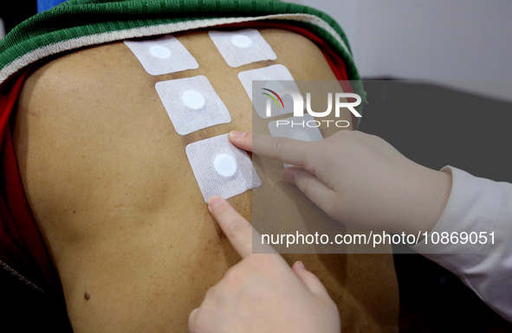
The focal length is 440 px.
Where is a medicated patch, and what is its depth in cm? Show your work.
Location: (192, 104)
Opposite edges: (155, 86), (230, 121)
Size in the image = √((230 - 155)² + (121 - 86)²) = 83 px
True size ≈ 7.3 cm
Depth = focal length · true size / size in the image = 440 · 7.3 / 83 = 38.7 cm
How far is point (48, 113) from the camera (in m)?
0.351
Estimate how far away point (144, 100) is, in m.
0.377
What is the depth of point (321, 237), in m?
0.406
